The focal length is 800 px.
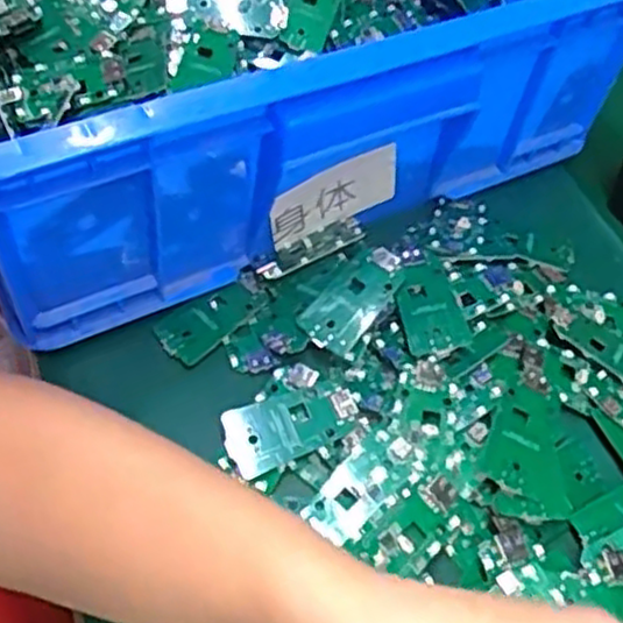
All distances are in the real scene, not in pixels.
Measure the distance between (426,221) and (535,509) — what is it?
0.177 metres

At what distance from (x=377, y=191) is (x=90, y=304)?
176 millimetres

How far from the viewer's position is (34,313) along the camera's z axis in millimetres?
391

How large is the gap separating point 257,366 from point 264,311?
0.110 ft

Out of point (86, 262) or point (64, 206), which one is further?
point (86, 262)

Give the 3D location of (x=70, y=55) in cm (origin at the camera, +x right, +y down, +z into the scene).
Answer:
(-13.4, -14.2, 42.8)

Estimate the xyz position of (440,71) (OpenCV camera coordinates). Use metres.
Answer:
(0.063, -0.116, 0.376)

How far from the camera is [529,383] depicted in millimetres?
404

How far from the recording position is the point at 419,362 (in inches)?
15.89

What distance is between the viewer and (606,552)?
36.4cm

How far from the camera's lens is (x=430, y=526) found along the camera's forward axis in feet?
1.200

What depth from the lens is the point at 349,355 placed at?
1.378ft

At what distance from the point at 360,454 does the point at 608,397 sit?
5.35 inches

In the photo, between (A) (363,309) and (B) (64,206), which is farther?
(A) (363,309)

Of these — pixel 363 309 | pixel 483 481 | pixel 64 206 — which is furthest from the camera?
pixel 363 309

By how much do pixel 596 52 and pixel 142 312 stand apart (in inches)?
11.86

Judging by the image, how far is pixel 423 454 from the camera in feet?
1.245

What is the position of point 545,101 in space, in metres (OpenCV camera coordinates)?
(0.140, -0.126, 0.468)

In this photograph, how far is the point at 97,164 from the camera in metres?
0.328

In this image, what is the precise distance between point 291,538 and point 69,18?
33.0 centimetres

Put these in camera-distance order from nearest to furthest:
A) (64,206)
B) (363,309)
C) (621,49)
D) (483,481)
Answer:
1. (64,206)
2. (483,481)
3. (363,309)
4. (621,49)

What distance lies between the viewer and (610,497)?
0.387 meters

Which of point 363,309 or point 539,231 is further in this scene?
point 539,231
